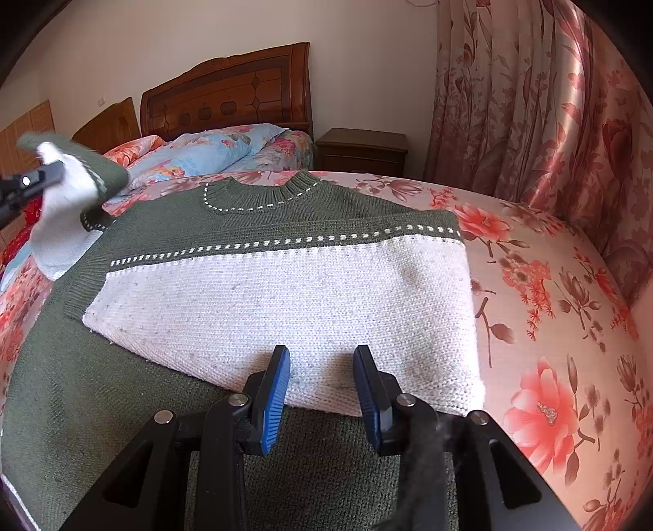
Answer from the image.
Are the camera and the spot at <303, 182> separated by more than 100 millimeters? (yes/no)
Yes.
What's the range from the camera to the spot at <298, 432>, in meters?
Approx. 0.106 meters.
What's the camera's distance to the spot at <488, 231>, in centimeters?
Approx. 22.4 centimeters.
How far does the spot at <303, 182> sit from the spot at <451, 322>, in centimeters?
Approx. 20.4 centimeters.
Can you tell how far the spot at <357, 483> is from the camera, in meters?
Approx. 0.086 meters.
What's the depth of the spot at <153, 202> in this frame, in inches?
Approx. 11.1 inches.
